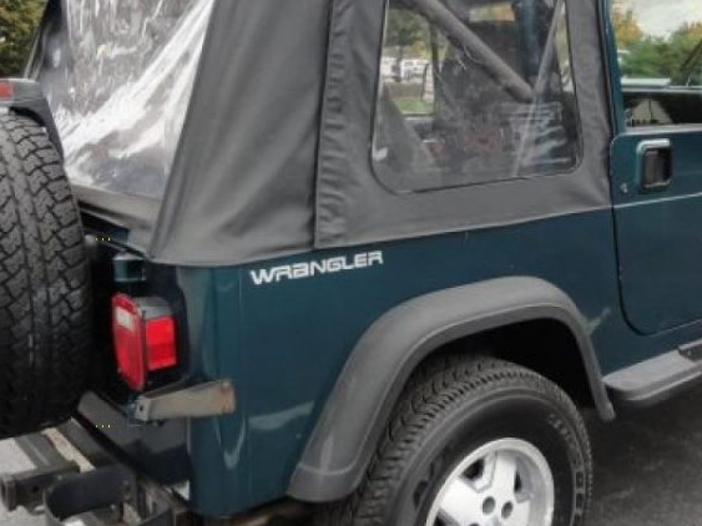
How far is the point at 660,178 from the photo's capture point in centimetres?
284

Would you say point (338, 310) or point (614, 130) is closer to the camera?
point (338, 310)

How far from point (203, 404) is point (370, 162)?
75 centimetres

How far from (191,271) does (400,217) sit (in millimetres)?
578

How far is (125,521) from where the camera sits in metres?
2.45

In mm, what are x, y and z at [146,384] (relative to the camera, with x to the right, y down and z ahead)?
(-480, 288, 2096)

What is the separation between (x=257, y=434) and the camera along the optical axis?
211cm

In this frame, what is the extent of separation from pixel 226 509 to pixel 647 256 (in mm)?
1624

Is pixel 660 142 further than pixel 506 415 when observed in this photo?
Yes

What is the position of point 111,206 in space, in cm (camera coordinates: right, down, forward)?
(-65, -16, 244)

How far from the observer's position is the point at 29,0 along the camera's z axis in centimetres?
3606

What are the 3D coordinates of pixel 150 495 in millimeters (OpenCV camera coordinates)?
(-517, 605, 2305)

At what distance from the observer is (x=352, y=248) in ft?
7.24

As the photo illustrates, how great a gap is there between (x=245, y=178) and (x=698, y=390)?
3201 mm

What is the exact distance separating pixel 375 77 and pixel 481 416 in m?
0.96

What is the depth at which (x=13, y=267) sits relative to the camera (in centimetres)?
213

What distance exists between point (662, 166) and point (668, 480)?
4.72ft

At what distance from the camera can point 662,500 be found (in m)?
3.35

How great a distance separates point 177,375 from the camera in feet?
6.94

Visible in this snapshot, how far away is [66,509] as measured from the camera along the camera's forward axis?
2.34 meters
